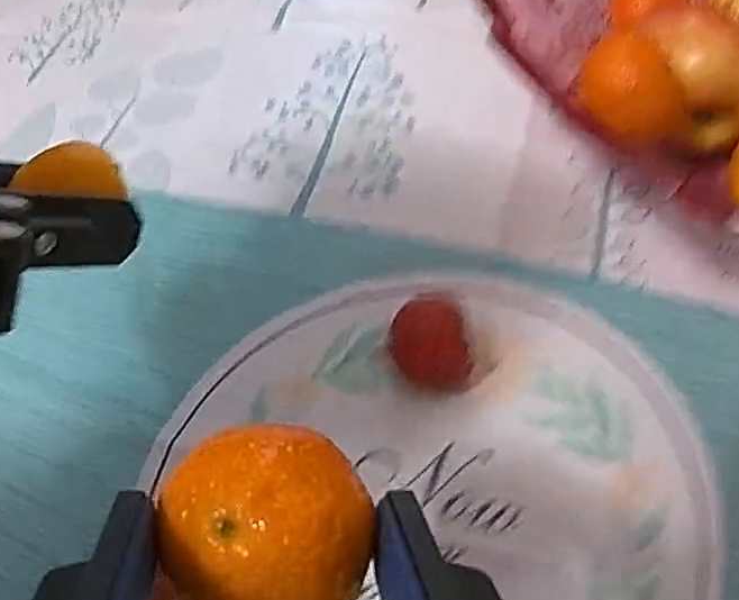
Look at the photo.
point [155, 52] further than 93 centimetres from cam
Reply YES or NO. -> NO.
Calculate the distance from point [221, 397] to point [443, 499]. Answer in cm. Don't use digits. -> Nine centimetres.
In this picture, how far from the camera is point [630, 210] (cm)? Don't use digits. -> Twenty-seven centimetres.
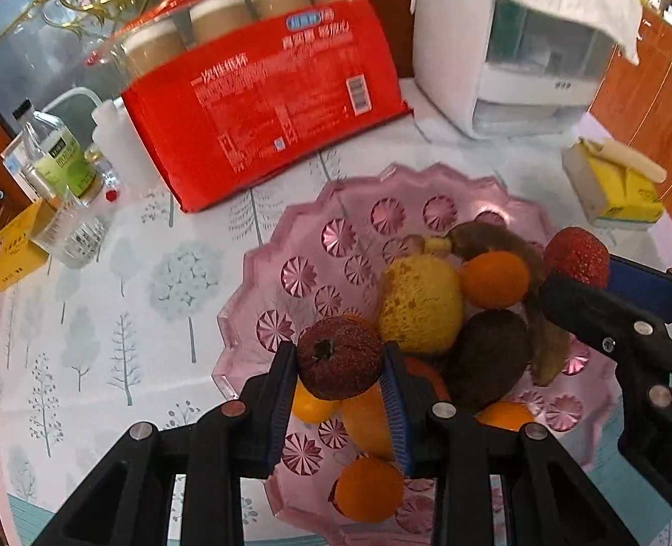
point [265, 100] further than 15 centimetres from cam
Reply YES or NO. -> YES.
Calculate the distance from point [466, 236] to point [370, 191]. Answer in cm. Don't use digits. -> Eight centimetres.
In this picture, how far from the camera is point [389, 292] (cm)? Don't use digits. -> Twenty centimetres.
